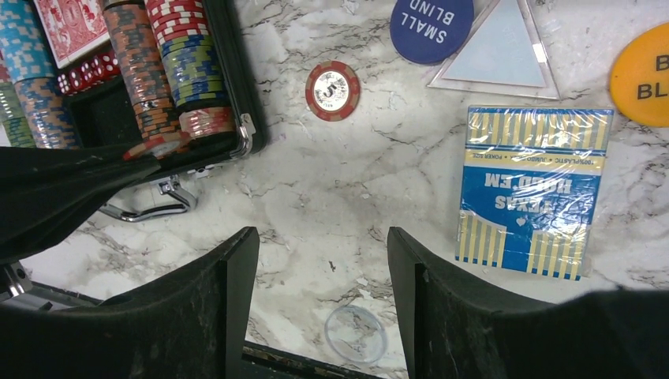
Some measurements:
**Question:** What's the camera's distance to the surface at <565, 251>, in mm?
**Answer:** 180 mm

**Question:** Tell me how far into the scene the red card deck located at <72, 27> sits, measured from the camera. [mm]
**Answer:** 288 mm

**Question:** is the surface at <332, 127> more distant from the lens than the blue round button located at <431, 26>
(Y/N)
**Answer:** Y

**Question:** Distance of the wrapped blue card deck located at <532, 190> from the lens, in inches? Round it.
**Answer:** 7 in

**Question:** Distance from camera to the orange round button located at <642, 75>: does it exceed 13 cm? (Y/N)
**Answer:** Y

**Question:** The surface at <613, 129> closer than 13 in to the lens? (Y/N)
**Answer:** Y

